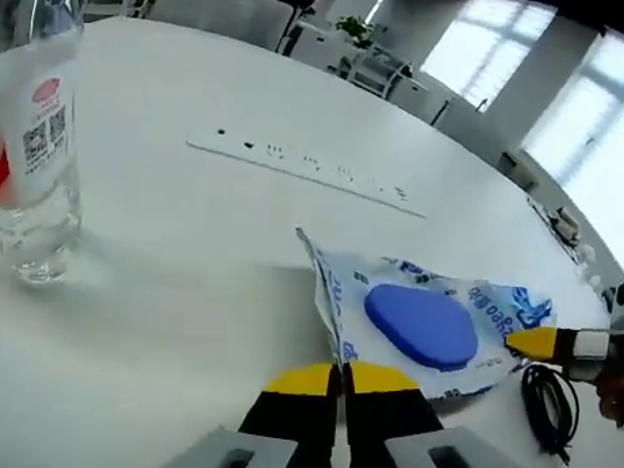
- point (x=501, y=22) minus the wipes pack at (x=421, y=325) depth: 2106 mm
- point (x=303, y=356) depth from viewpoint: 151 mm
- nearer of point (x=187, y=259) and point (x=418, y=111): point (x=187, y=259)
